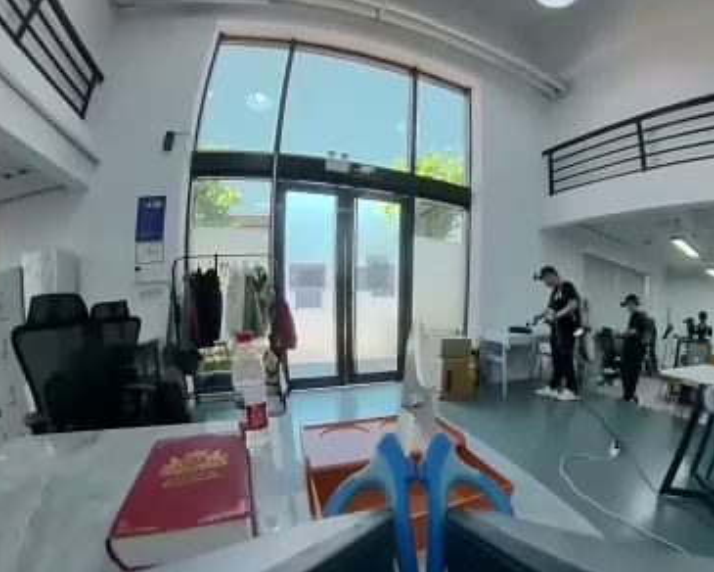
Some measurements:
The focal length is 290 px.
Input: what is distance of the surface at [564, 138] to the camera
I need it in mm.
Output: 3874 millimeters
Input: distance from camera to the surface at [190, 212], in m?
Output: 3.203 meters
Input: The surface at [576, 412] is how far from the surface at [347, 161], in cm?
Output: 383.9 centimeters
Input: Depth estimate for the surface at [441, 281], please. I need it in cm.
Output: 397.4 centimeters
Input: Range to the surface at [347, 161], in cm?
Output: 364.3 centimeters
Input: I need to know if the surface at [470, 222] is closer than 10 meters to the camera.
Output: Yes
